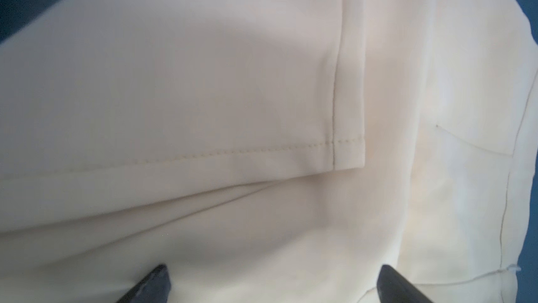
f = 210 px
The in-plane displacement between the gripper axis and the cloth at (x=203, y=91) amounts to 3 cm left and 7 cm up.
The forward distance from the fingertips along the approach axis to the cloth at (x=203, y=91) is 4 cm.
